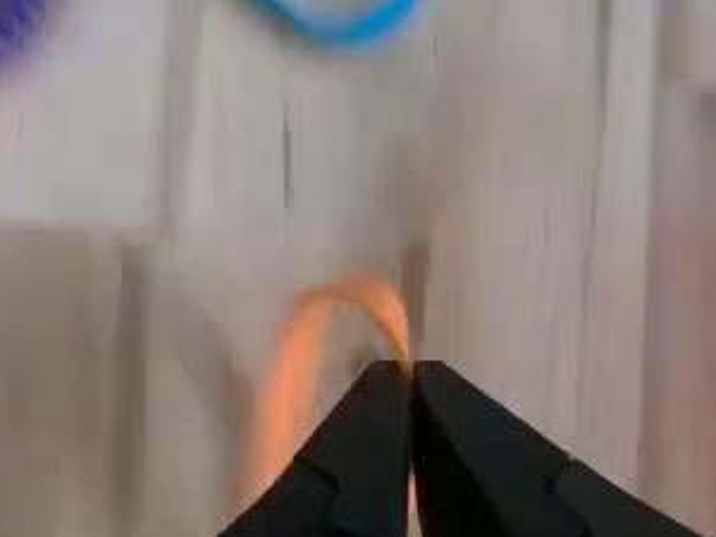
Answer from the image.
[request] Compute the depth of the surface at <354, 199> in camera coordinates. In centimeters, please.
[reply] 14.0 cm
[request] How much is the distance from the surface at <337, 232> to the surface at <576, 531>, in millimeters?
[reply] 85 mm
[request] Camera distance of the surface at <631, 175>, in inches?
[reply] 6.1 in
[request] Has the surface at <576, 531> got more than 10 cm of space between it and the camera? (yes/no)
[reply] no
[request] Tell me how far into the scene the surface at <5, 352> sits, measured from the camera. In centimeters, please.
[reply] 12.5 cm
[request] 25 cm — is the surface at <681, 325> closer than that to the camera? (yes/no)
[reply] yes
